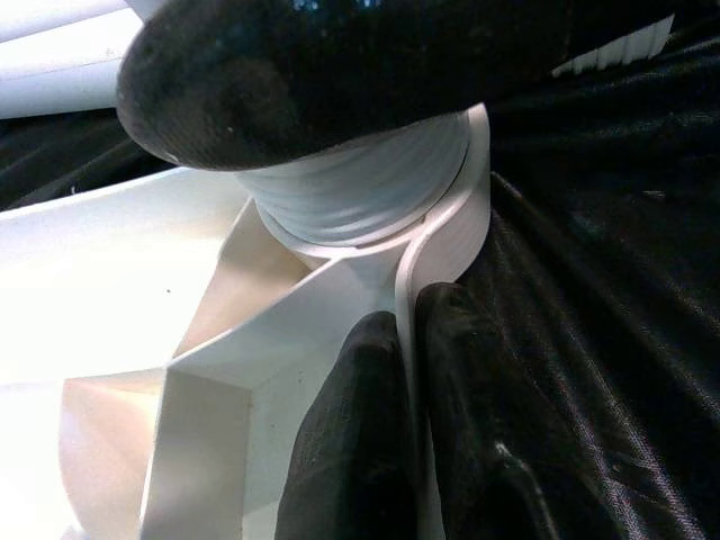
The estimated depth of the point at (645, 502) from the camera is 87 millimetres.
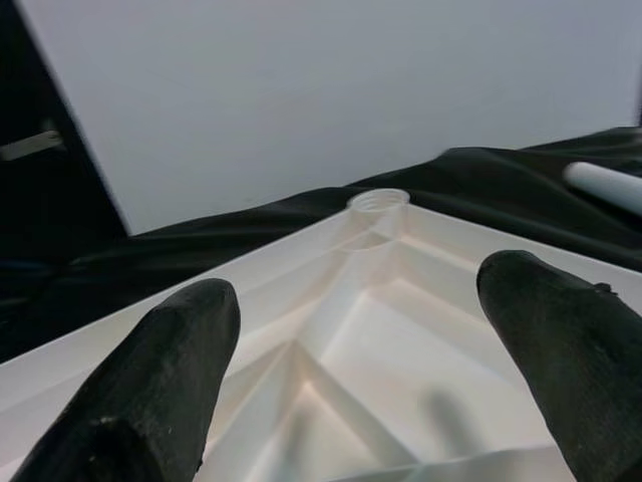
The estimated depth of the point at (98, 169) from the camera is 615 millimetres.
